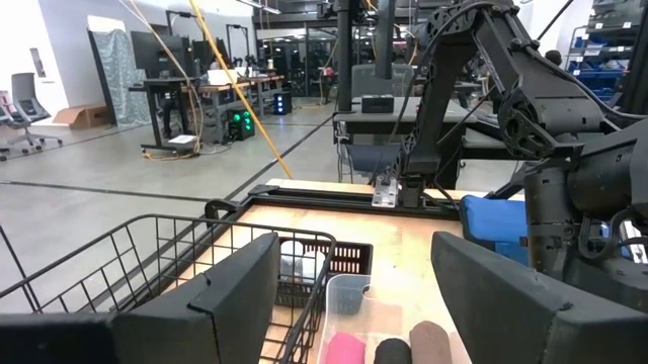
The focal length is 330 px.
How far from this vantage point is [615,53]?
444.4 cm

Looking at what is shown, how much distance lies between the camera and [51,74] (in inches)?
182.33

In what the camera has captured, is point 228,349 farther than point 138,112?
No

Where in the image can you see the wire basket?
(153, 273)

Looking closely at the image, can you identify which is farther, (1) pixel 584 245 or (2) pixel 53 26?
(2) pixel 53 26

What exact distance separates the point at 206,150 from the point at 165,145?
507 mm

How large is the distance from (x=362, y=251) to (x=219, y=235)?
0.979ft

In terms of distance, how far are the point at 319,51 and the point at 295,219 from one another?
5300mm

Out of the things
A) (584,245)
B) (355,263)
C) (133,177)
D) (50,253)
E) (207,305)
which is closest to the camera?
(207,305)

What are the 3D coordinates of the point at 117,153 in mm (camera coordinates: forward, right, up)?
(4180, -2684, 417)

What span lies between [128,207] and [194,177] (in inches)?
29.71

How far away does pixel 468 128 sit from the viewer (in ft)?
4.18

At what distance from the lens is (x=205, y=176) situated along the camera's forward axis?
132.70 inches

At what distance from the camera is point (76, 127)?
16.705 feet

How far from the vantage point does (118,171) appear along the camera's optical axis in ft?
11.69

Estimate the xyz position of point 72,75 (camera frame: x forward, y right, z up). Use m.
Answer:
(4.810, -3.776, 1.639)

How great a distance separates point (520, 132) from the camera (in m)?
0.30

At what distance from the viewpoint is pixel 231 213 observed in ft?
2.29
